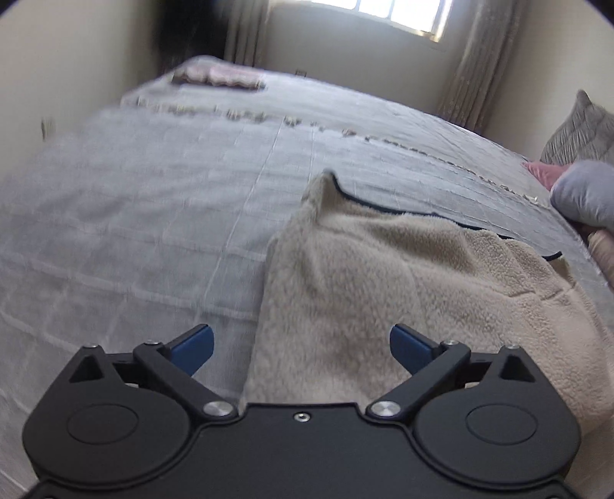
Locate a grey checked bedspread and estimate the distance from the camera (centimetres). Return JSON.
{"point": [154, 215], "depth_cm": 28.8}

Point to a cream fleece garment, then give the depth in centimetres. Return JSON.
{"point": [403, 284], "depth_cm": 22.5}

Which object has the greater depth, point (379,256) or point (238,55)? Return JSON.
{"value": "point (238,55)"}

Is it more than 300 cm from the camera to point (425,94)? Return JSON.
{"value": false}

